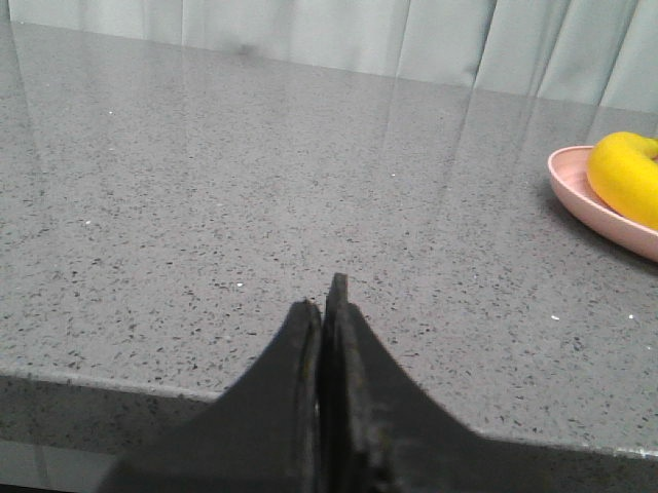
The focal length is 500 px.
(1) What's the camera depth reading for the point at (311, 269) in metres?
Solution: 0.267 m
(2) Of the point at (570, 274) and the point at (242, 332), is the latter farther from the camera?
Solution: nope
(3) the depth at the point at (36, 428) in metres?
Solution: 0.188 m
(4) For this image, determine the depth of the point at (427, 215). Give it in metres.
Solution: 0.345 m
